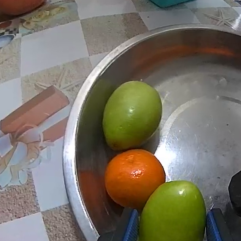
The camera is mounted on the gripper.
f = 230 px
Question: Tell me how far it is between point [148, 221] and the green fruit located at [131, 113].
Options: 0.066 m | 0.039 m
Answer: 0.066 m

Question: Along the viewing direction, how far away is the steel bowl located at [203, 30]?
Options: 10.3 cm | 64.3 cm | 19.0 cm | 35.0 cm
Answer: 19.0 cm

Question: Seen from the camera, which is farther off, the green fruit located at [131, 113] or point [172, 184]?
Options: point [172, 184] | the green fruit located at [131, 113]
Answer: the green fruit located at [131, 113]

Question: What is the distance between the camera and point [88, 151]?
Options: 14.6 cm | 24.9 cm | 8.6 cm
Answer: 14.6 cm

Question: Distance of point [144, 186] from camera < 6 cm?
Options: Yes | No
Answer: No

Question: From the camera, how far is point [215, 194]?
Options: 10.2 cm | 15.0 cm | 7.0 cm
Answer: 15.0 cm

